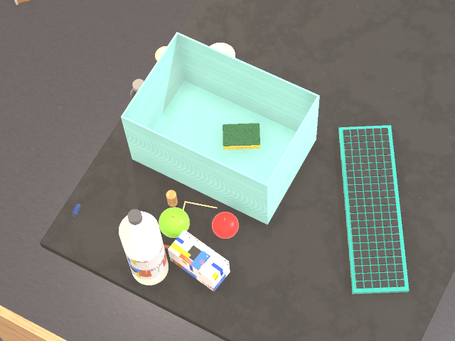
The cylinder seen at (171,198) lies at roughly 252 cm from the camera.
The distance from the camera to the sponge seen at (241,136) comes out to 261 cm.
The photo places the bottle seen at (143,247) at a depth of 227 cm.
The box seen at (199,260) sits 242 cm from the camera.
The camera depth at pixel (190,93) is 269 cm.
